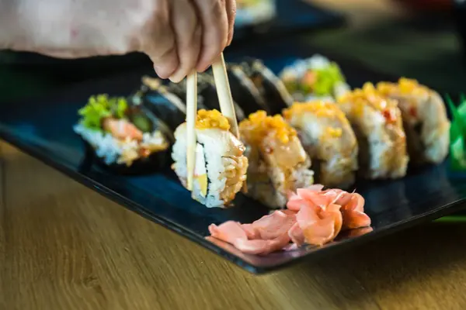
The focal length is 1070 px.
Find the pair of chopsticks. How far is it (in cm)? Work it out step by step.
Pixel: (193, 110)
Endpoints: (188, 189), (222, 53)
Size in the image = √((222 − 188)² + (189 − 53)²) = 140 px
Physical size ≈ 7.0 cm
Depth = focal length × physical size / size in the image = 1070 × 7.0 / 140 = 53.5 cm
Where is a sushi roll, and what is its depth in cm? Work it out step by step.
Pixel: (273, 160)
Endpoints: (261, 111), (284, 207)
Size in the image = √((284 − 261)² + (207 − 111)²) = 99 px
Physical size ≈ 5.2 cm
Depth = focal length × physical size / size in the image = 1070 × 5.2 / 99 = 56.2 cm
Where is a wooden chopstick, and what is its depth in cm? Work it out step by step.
Pixel: (191, 125)
Endpoints: (189, 190), (191, 72)
Size in the image = √((191 − 189)² + (190 − 72)²) = 118 px
Physical size ≈ 5.8 cm
Depth = focal length × physical size / size in the image = 1070 × 5.8 / 118 = 52.6 cm
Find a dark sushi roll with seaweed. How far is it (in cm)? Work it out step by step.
Pixel: (123, 136)
Endpoints: (78, 111), (167, 161)
Size in the image = √((167 − 78)² + (161 − 111)²) = 102 px
Physical size ≈ 5.8 cm
Depth = focal length × physical size / size in the image = 1070 × 5.8 / 102 = 60.8 cm
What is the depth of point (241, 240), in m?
0.48
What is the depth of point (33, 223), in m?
0.55
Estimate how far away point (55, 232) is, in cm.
54.1
